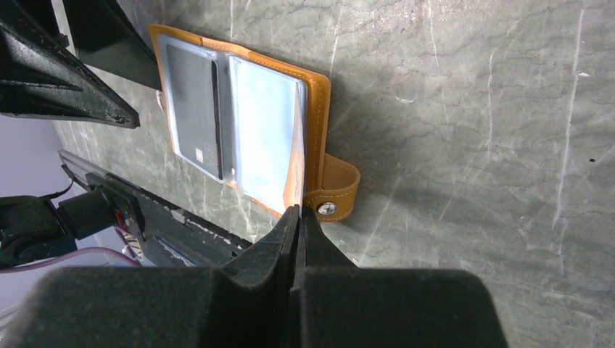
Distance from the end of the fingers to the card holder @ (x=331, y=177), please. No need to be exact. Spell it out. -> twenty-seven millimetres
